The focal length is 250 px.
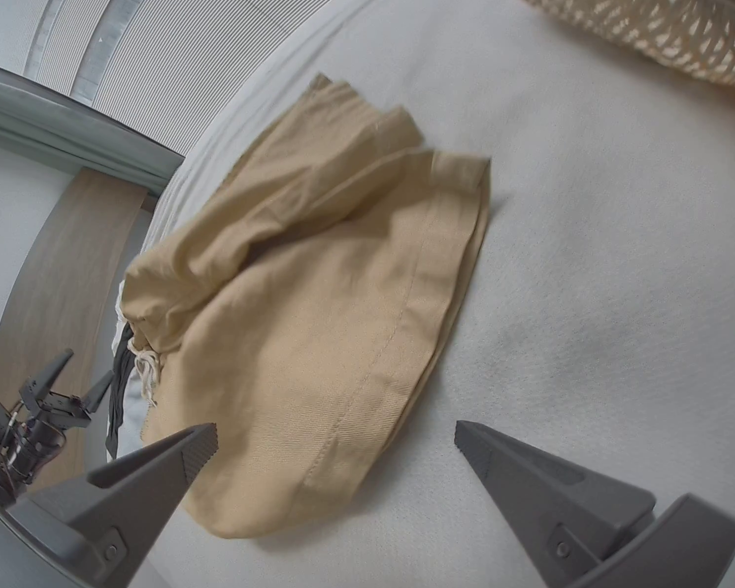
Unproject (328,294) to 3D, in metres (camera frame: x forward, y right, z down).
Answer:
(0.121, -0.019, 0.000)

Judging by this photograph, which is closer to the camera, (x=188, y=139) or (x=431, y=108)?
(x=431, y=108)

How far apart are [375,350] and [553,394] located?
0.067 m

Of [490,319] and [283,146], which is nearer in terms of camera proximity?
[490,319]

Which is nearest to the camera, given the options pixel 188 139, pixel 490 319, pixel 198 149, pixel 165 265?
pixel 490 319

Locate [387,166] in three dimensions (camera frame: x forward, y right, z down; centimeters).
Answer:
(11.3, 1.1, -5.9)

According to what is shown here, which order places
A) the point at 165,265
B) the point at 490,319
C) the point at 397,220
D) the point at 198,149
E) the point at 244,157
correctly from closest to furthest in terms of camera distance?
the point at 490,319, the point at 397,220, the point at 165,265, the point at 244,157, the point at 198,149

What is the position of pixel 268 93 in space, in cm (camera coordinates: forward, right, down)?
(36.7, -16.7, -36.6)

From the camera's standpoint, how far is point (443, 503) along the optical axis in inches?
2.99

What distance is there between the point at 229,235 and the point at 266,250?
23 millimetres

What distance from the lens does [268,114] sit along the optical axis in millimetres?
319

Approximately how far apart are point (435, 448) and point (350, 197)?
117 mm

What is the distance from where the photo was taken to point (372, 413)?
91mm

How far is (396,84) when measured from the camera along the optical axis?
15.9 cm

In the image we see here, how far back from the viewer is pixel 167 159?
3.044 ft

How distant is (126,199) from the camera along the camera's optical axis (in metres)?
0.880

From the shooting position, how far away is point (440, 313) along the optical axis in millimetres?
98

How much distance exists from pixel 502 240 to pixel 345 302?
72 mm

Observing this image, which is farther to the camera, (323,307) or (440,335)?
(323,307)

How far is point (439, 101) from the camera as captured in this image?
0.427ft

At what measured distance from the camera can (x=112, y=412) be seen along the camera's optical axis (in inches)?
13.00

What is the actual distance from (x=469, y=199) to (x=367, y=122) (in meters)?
0.104

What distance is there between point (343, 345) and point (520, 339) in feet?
0.227
